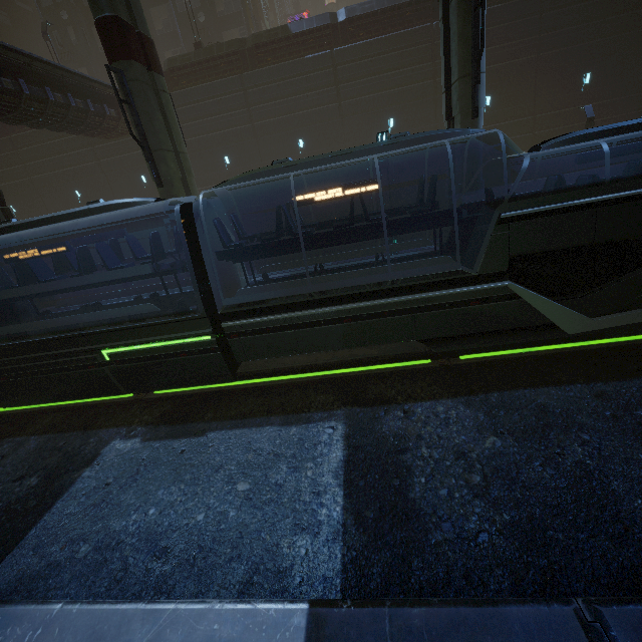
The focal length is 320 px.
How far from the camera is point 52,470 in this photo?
8586mm

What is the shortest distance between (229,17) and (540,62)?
26.0 m

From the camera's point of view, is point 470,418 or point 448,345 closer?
point 470,418

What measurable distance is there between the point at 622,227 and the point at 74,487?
13558 mm

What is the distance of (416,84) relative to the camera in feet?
66.2

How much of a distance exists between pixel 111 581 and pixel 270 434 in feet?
12.8

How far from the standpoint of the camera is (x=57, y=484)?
26.6ft

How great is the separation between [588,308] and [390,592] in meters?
7.06

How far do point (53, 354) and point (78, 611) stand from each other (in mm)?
6756

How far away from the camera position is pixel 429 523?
5.50m

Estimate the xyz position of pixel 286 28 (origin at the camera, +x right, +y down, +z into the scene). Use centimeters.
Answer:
(-218, -1845, 2025)

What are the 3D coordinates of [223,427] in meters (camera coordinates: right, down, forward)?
(-2.71, 2.96, 8.90)

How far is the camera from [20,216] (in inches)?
1025

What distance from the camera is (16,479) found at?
8.52 m

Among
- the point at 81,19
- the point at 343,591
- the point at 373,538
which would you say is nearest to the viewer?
the point at 343,591

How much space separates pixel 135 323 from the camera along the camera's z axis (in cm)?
844

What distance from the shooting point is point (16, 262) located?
8.62 metres

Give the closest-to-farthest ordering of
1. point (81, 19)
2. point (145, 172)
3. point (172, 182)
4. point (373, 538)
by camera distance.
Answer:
point (373, 538) < point (172, 182) < point (145, 172) < point (81, 19)

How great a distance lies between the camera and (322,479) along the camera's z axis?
22.0ft

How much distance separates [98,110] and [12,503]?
814 inches

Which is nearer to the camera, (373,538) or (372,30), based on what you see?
(373,538)

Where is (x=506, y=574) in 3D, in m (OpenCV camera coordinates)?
(2.68, 3.66, 4.64)

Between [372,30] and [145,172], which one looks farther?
[145,172]
